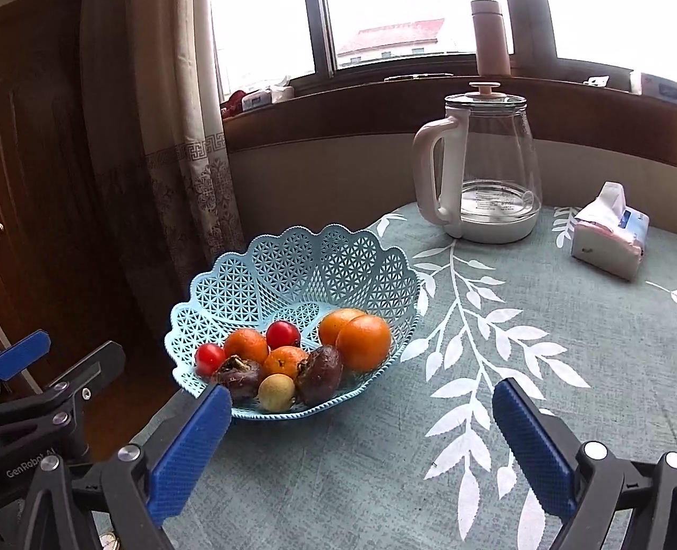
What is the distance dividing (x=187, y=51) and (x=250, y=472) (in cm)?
96.0

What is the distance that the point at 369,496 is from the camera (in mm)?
166

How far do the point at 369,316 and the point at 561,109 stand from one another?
1.730 feet

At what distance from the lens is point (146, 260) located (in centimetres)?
126.5

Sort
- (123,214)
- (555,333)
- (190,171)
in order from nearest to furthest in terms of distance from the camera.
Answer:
(555,333) < (190,171) < (123,214)

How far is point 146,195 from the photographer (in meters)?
1.109

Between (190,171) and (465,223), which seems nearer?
(465,223)

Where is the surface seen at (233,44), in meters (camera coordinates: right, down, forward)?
(-0.384, -0.811, 0.903)

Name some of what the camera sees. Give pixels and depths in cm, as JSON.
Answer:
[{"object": "blue basket", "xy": [306, 279], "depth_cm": 34.7}, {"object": "kettle", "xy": [487, 166], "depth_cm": 36.9}, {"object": "fruits", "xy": [306, 358], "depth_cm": 21.8}]

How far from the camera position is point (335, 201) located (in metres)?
0.806

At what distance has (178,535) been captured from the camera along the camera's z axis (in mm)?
145

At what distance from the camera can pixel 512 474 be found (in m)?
0.156

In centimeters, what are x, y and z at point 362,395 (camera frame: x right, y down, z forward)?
(1.8, 9.2, 23.8)

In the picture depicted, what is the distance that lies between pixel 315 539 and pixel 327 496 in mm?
31

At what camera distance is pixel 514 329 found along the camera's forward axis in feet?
0.850

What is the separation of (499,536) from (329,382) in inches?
5.71

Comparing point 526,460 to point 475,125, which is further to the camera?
point 475,125

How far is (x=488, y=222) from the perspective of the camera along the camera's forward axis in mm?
389
